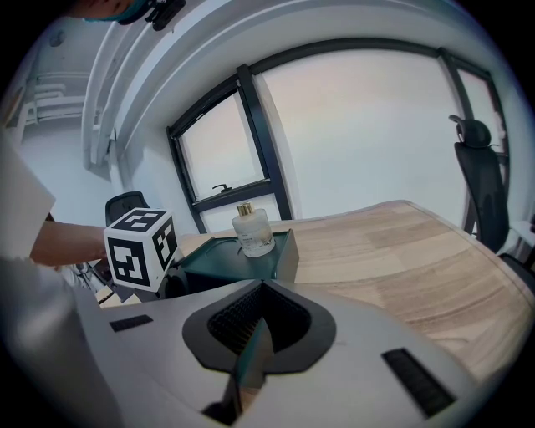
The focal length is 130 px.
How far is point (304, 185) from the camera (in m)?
0.79
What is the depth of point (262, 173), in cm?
83.6
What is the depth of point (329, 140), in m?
0.65
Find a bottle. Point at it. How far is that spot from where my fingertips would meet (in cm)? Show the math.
Where the fingertips would meet: pixel (258, 275), depth ~ 10.7 cm
Bottle: pixel (252, 225), depth ~ 20.7 cm
Ahead = object depth - fingertip depth = 20.7 - 10.7 = 10.0 cm
Right of the fingertips ~ -1.6 cm
Down from the fingertips ~ -3.7 cm
Distance = sqrt(ahead**2 + right**2 + down**2) = sqrt(10.0**2 + (-1.6)**2 + (-3.7)**2) = 10.8 cm
